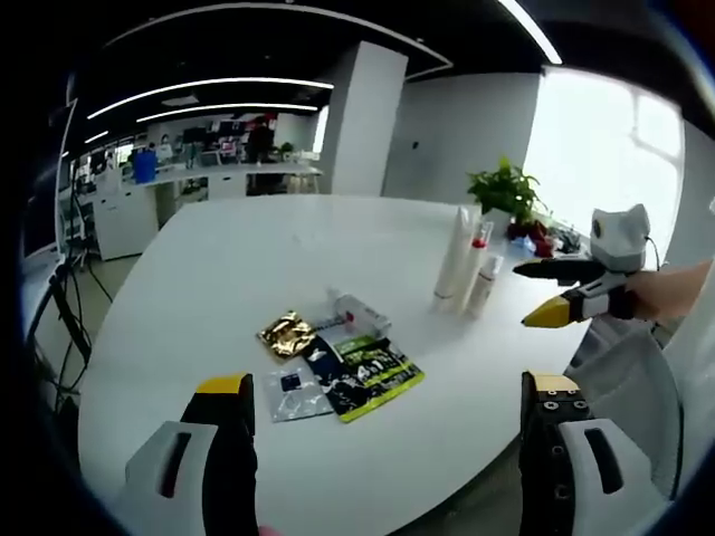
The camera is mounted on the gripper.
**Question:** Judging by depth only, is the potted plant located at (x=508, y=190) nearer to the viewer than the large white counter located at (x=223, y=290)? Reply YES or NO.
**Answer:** NO

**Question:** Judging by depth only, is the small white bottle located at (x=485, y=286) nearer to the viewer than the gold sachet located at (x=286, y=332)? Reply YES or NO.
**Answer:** NO

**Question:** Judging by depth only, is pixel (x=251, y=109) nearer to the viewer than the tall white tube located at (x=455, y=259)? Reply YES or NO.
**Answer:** NO

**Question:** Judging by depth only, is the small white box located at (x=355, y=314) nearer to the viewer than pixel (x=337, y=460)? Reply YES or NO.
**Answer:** NO

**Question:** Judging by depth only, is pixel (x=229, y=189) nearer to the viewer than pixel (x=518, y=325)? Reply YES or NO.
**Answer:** NO

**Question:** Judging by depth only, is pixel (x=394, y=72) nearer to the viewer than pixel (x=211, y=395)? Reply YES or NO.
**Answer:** NO

